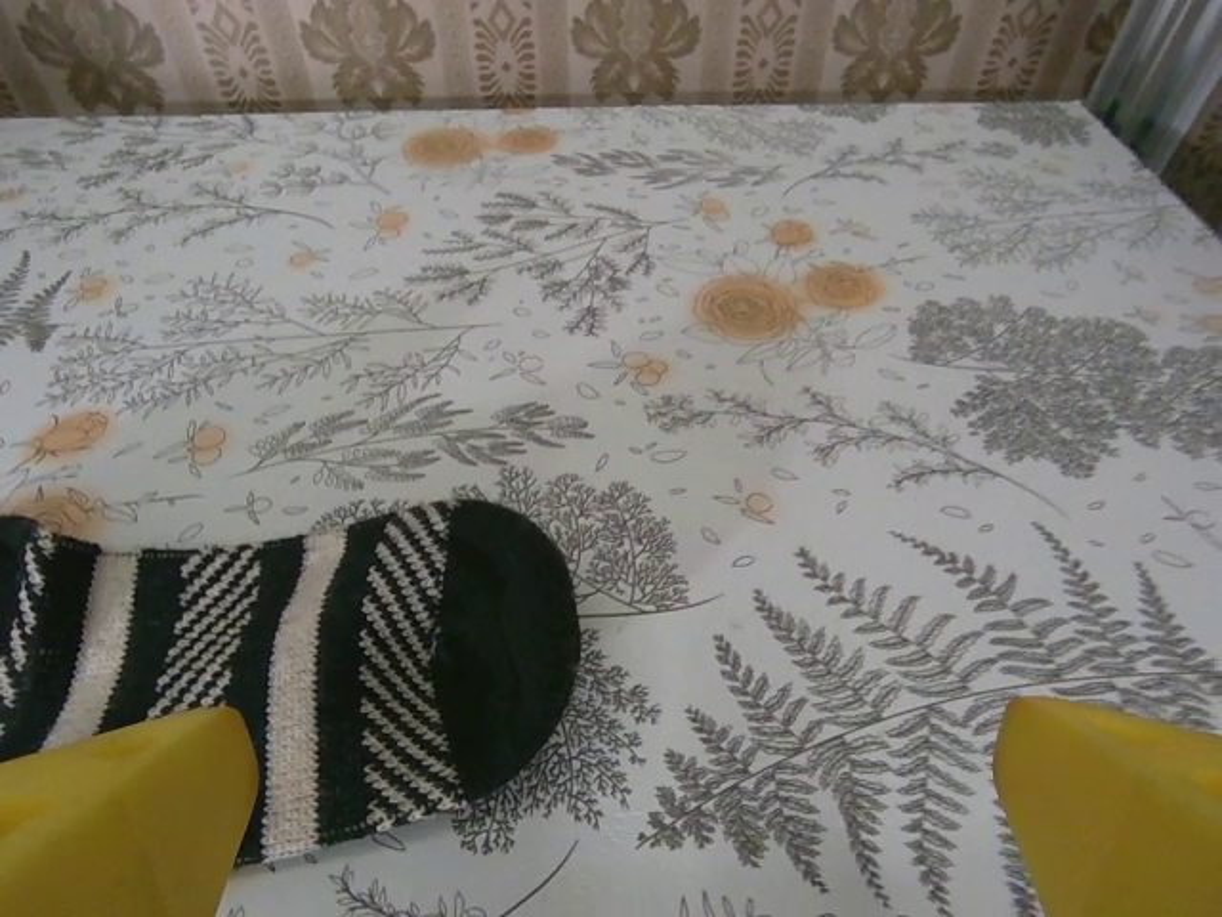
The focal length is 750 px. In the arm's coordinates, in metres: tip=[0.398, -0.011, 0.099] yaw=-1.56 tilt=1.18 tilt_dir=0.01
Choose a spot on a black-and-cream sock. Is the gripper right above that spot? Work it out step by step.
Black-and-cream sock: pixel (287, 669)
Spot straight below the gripper: (623, 901)
Error right in the image ≈ -0.077 m
Error up in the image ≈ 0.045 m
Image right, in the arm's axes = (cos(yaw), sin(yaw)) = (cos(-1.56), sin(-1.56)) = (0.011, -1.000)
Image up, in the arm's axes = (-sin(yaw), cos(yaw)) = (1.000, 0.011)
Move = error right · image right + error up · image up = -0.077 · (0.011, -1.000) + 0.045 · (1.000, 0.011) = (0.044, 0.077) m
New position = tip + move = (0.398, -0.011) + (0.044, 0.077) = (0.442, 0.066) m
Length of the move = √(0.044² + 0.077²) = 0.089 m
Lined up (within 0.02 m)? 0.089 ≥ 0.02, so no
